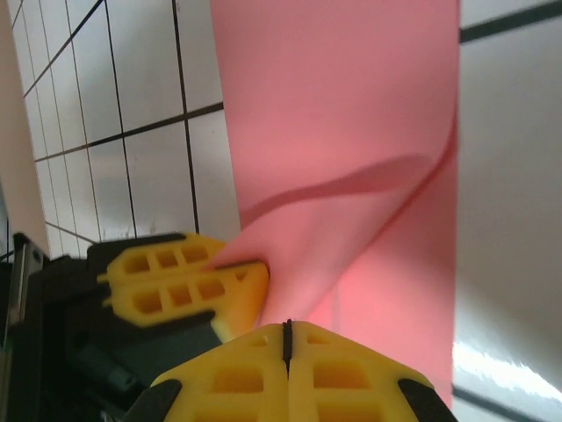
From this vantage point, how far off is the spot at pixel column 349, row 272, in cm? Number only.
12.6
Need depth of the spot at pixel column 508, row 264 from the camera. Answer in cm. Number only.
8.8
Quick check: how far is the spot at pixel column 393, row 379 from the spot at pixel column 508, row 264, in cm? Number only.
4.8
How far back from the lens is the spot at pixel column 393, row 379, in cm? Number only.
6.3
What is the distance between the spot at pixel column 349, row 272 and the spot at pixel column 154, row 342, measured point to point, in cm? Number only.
7.1
